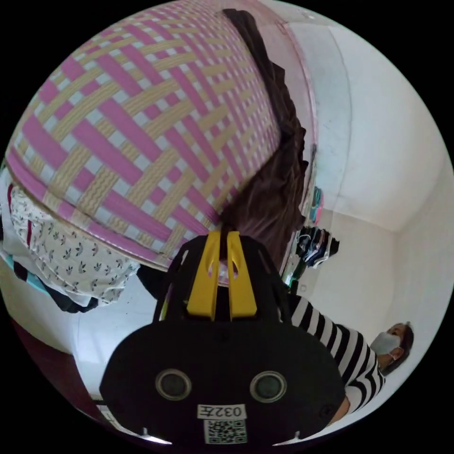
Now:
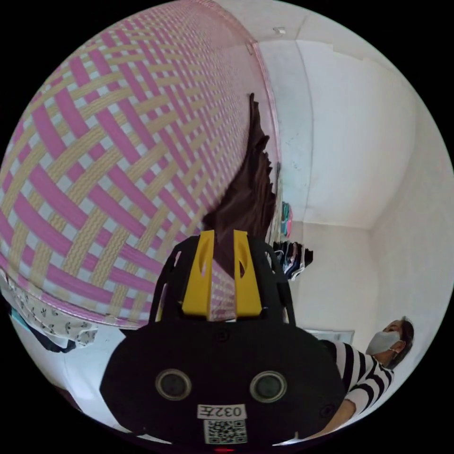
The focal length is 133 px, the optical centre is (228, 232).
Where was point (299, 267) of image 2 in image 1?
[323, 255]
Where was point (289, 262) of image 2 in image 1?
[314, 248]
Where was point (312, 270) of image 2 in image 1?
[336, 262]
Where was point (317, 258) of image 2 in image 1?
[341, 250]
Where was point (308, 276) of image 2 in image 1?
[330, 266]
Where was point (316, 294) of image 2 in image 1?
[334, 287]
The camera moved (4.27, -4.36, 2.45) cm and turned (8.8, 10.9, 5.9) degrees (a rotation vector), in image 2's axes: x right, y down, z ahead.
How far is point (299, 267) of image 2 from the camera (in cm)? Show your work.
Same point in image 1: (323, 255)
Lens distortion: too large to triangulate
Depth by eye: about 128.1 cm
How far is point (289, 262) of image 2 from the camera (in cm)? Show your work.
Same point in image 1: (314, 248)
Lens distortion: too large to triangulate
Depth by eye: about 130.8 cm
